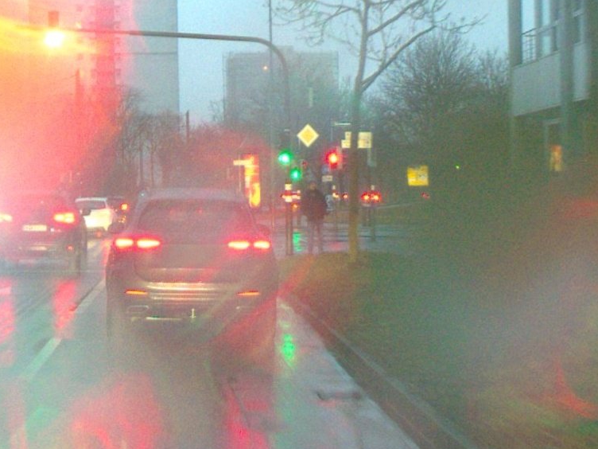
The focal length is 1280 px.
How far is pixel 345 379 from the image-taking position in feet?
42.6

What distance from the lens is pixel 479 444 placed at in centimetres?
761

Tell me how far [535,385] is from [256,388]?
4.60 meters

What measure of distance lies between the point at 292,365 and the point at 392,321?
4.94 ft

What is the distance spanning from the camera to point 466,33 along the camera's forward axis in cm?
2377

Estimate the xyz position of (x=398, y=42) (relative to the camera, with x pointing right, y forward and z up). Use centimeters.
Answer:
(181, 2348, 317)

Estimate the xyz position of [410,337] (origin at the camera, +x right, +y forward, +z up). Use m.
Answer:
(1.06, 12.30, -1.03)

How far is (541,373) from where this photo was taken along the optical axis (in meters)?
9.29

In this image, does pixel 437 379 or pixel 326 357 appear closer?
pixel 437 379

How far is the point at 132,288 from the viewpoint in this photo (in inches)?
509

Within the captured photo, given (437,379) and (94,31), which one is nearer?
(437,379)

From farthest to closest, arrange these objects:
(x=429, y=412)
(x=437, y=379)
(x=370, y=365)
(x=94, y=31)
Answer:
(x=94, y=31) > (x=370, y=365) > (x=437, y=379) > (x=429, y=412)

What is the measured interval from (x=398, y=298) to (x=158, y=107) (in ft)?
14.5

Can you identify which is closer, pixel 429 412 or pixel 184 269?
pixel 429 412

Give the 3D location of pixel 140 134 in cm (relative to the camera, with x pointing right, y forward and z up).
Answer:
(-159, 1283, 86)

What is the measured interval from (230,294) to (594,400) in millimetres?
5577

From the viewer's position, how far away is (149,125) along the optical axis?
12.9 meters

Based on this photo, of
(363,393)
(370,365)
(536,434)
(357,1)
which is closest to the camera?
(536,434)

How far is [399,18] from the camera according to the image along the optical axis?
22.6 metres

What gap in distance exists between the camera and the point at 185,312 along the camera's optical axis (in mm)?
13031

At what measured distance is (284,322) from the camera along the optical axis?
43.1 feet

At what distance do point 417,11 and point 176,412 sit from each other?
42.9 feet

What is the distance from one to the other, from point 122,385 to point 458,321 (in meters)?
3.47
